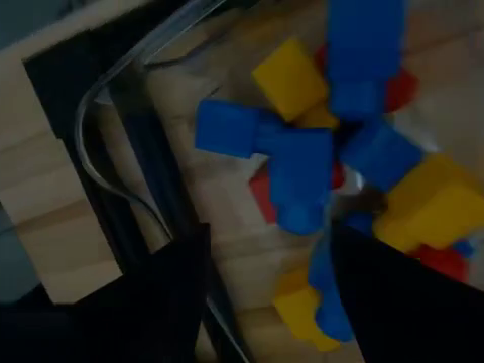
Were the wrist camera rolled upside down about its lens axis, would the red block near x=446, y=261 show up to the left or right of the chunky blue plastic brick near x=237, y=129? left
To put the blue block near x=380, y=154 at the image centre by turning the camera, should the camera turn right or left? right
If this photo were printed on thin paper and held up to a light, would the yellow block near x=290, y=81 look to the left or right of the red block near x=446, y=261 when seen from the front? left
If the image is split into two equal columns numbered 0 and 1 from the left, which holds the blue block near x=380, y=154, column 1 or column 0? column 1
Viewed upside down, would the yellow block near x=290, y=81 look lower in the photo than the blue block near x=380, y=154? yes
